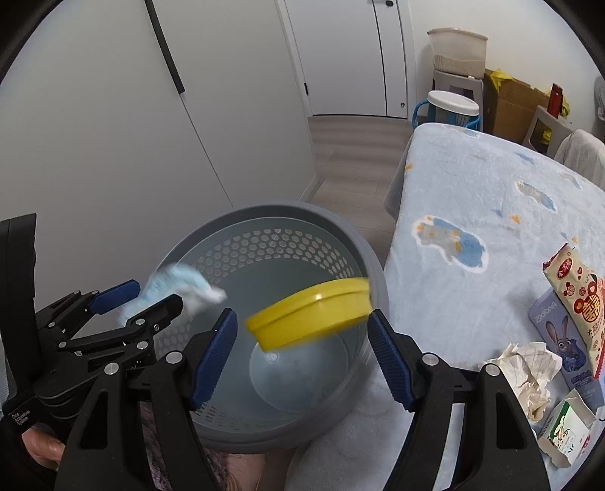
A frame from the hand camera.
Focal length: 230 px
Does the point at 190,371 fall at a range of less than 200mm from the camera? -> Yes
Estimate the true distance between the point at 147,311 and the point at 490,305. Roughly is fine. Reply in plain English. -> Somewhere around 274mm.
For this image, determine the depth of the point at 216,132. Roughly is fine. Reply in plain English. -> Looks like 466mm.
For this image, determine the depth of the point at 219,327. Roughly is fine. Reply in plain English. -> 91mm.
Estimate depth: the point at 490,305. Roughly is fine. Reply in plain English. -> That's 153mm.
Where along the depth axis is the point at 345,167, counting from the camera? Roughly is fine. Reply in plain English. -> 1125mm or so.
